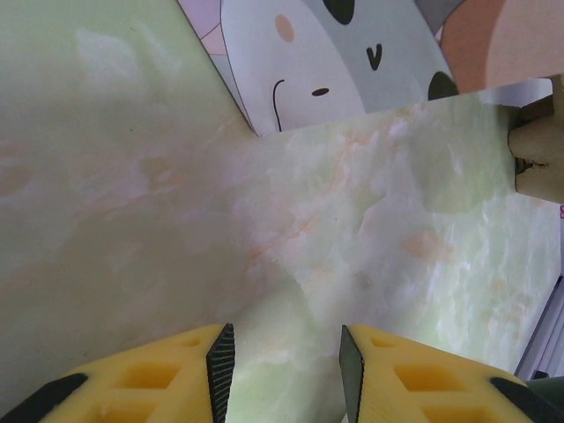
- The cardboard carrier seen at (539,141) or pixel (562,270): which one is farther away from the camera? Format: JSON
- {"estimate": "pixel (562,270)"}
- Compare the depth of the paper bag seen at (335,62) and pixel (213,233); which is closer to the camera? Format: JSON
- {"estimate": "paper bag seen at (335,62)"}
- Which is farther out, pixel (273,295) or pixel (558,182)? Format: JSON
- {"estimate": "pixel (558,182)"}
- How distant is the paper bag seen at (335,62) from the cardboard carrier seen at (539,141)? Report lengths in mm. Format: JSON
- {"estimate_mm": 267}
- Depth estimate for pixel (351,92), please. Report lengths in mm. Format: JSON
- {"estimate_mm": 76}
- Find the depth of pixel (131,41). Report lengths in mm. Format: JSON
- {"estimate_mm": 80}
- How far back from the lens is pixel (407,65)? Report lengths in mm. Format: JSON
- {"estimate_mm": 64}
